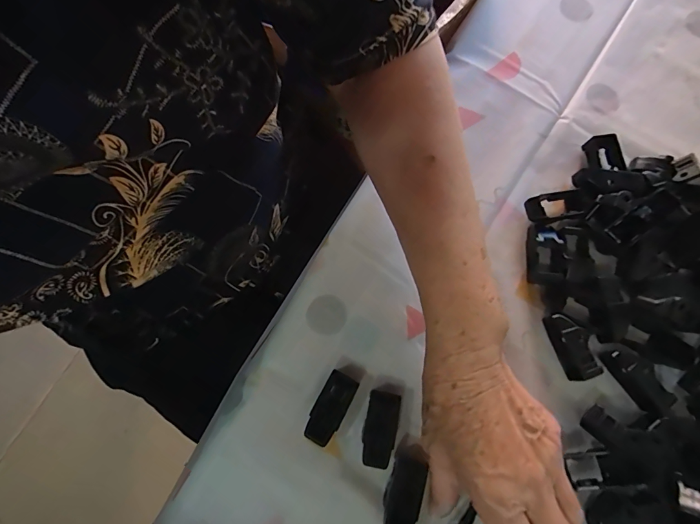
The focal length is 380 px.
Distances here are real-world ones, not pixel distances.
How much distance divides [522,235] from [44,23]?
0.327 metres

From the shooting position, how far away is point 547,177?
1.121 feet

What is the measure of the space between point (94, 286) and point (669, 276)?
42.7 centimetres

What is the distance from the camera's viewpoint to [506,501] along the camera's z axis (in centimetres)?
21.0

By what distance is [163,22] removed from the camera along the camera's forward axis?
19.3cm

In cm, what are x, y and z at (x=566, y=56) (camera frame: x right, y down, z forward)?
(20.3, -19.3, 36.1)

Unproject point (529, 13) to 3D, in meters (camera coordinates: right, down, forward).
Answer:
(0.177, -0.245, 0.378)

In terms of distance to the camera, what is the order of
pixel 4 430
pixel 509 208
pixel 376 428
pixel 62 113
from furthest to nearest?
pixel 4 430 > pixel 509 208 > pixel 376 428 > pixel 62 113

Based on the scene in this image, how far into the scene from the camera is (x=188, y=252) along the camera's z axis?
11.82 inches

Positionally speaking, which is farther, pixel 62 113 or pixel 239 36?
pixel 239 36

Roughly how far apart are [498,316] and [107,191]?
257mm

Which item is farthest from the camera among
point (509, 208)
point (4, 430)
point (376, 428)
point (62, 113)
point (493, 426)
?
point (4, 430)

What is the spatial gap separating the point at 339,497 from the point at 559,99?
38.2 cm

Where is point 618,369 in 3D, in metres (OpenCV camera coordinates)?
(0.207, 0.083, 0.295)

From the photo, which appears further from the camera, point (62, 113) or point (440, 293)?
point (440, 293)

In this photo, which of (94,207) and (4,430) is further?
(4,430)

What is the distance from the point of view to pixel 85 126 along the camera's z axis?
7.46 inches

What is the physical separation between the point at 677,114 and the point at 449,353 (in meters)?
0.329

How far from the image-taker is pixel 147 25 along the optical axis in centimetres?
19.1

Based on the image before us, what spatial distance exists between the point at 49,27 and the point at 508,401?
29.8cm

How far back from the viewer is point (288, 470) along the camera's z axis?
0.910 feet

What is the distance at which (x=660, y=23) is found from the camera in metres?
0.372

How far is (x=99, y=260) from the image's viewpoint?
10.29 inches
